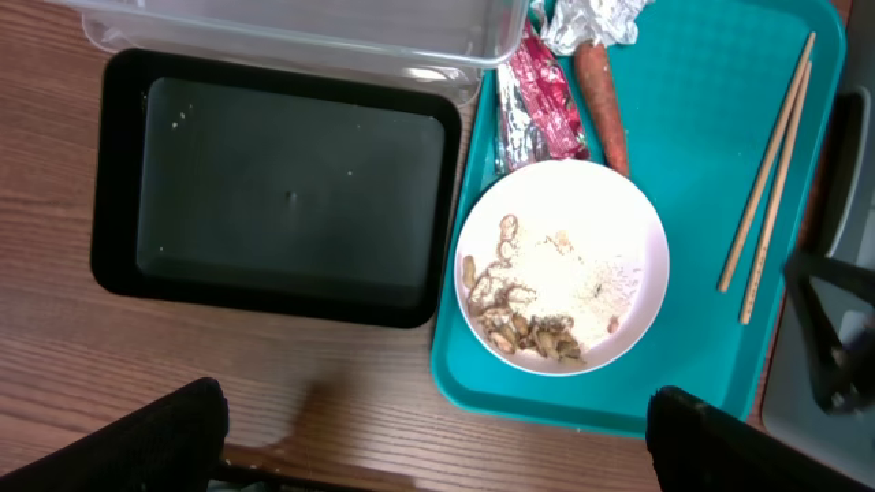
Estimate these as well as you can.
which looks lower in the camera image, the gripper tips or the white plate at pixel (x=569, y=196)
The gripper tips.

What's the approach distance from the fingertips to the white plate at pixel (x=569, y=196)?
29.3 cm.

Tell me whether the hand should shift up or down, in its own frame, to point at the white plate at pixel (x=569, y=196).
Down.

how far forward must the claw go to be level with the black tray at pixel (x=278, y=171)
29.4 cm.

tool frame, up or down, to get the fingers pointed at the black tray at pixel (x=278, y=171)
Down.

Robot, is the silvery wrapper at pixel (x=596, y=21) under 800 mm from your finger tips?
Yes.

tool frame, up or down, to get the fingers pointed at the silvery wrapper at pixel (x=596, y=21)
Up.

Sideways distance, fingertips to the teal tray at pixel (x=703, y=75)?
Right by 23.4 cm.

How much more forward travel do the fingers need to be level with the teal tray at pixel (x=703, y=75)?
34.6 cm.

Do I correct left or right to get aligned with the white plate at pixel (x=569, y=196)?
Right.

